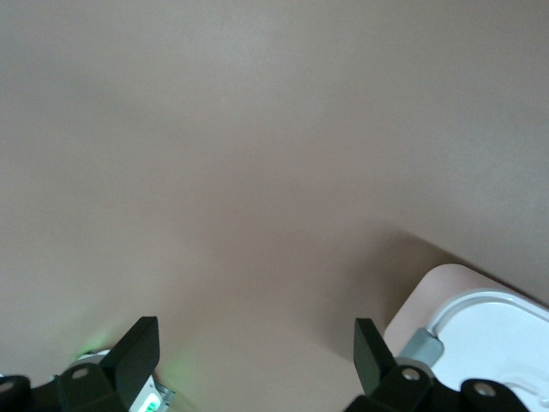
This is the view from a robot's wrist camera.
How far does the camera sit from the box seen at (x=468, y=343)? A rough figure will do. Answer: The distance between the camera and the box seen at (x=468, y=343) comes out to 387 mm.
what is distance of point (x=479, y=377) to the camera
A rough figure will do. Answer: Point (x=479, y=377) lies at roughly 399 mm from the camera.
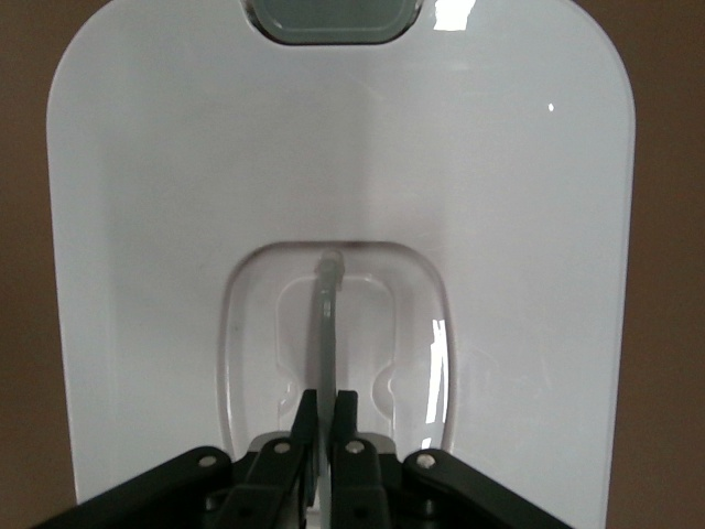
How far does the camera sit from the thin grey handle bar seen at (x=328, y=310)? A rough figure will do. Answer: The distance between the camera and the thin grey handle bar seen at (x=328, y=310) comes out to 172 mm.
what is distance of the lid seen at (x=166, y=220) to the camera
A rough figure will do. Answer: The lid seen at (x=166, y=220) lies at roughly 174 mm from the camera.
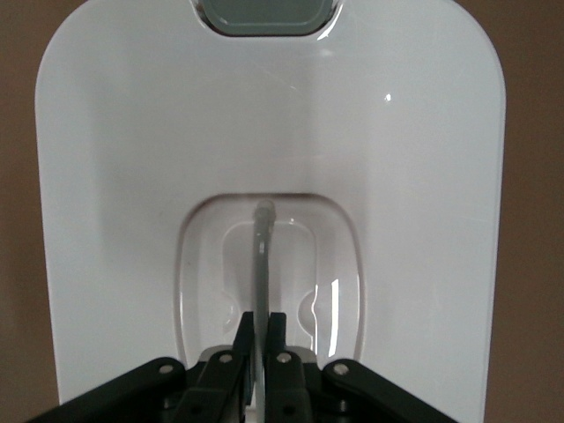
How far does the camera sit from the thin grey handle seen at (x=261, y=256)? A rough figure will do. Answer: The distance between the camera and the thin grey handle seen at (x=261, y=256) comes out to 183 mm.
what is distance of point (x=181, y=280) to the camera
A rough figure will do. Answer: Point (x=181, y=280) lies at roughly 195 mm from the camera.
